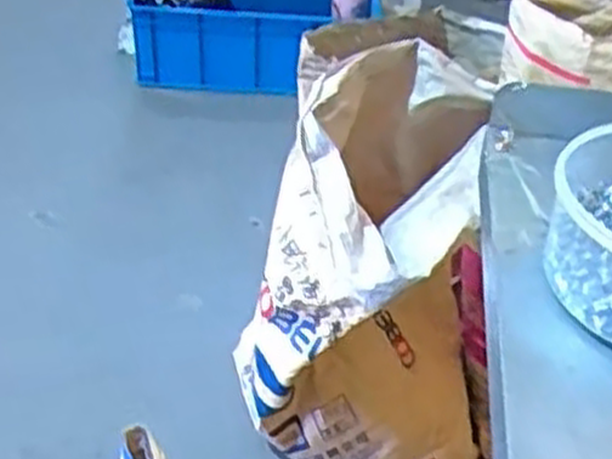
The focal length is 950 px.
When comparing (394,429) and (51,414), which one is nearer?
(394,429)

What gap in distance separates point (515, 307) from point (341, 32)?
1.15 metres

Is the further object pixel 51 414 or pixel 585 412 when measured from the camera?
pixel 51 414

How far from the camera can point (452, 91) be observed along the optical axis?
4.100 feet

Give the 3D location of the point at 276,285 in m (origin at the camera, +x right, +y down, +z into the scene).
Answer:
(-0.036, 0.070, 1.181)

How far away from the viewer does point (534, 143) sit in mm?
668

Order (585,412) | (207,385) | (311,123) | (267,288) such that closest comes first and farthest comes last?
(585,412) < (311,123) < (267,288) < (207,385)

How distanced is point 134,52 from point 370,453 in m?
1.49

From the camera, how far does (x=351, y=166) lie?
127.6cm

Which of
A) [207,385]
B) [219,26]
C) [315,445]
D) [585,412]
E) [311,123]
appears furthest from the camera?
[219,26]

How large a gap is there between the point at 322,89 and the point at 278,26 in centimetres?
121.7

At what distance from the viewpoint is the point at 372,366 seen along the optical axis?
1390 mm

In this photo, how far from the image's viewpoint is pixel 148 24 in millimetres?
2377

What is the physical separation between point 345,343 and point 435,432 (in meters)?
0.21

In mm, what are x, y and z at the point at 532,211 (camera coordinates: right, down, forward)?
(143, -11, 592)

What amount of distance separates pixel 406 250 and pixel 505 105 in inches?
17.58

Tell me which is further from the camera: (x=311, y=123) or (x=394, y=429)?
(x=394, y=429)

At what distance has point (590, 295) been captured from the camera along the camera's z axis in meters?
0.50

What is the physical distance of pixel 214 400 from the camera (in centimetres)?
167.4

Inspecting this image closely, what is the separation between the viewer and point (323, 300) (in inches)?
44.22

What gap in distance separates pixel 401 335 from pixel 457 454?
21.1cm

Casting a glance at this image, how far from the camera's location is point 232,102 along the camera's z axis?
2175 mm

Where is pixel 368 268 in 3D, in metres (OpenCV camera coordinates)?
(0.072, 0.046, 1.095)
